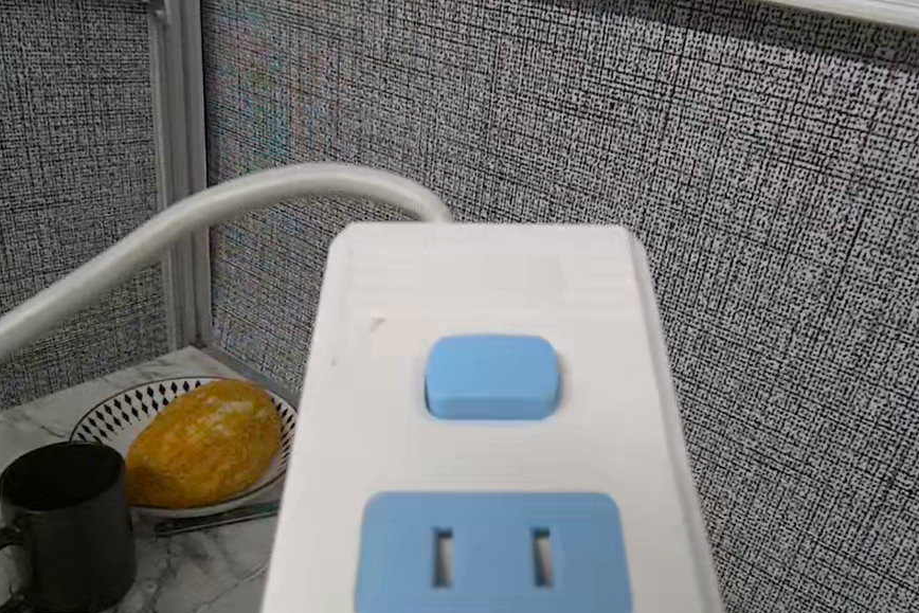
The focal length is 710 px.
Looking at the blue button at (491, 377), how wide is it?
0.5 in
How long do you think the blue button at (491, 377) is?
0.8 in
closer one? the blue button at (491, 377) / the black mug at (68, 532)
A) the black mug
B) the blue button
B
